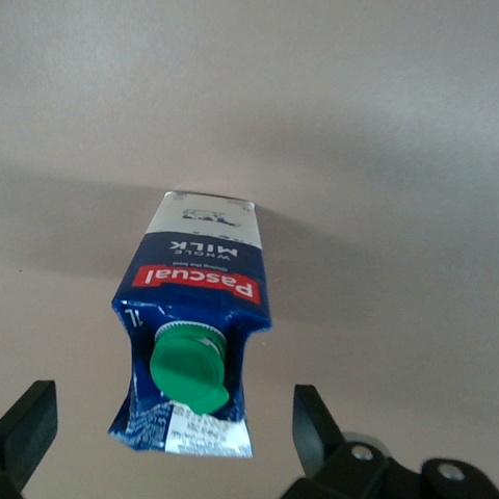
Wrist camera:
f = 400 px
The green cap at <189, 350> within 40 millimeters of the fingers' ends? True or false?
true
